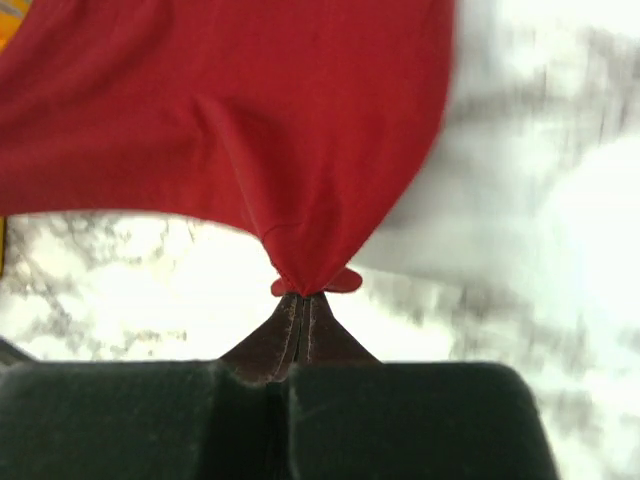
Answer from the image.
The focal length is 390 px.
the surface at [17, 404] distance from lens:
3.2 centimeters.
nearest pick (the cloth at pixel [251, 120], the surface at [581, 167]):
The surface at [581, 167].
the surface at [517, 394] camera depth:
3.2 centimeters.
